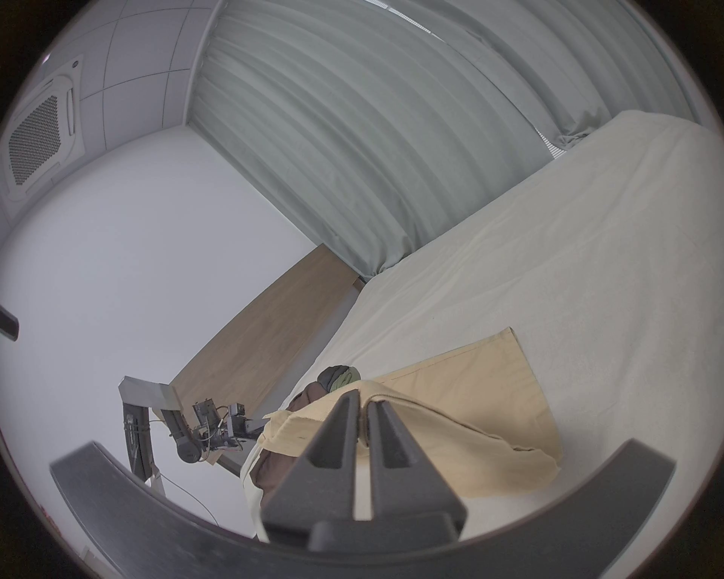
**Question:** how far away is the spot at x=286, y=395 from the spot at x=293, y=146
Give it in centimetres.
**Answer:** 151.1 centimetres

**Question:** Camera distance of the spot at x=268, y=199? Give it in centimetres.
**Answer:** 139.4 centimetres

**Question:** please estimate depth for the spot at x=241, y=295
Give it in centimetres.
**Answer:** 104.1 centimetres

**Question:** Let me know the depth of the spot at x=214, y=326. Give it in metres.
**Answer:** 0.885 metres

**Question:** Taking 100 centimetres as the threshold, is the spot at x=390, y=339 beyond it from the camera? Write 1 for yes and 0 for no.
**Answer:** 0

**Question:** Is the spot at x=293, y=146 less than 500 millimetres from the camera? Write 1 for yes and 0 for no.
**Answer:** 0

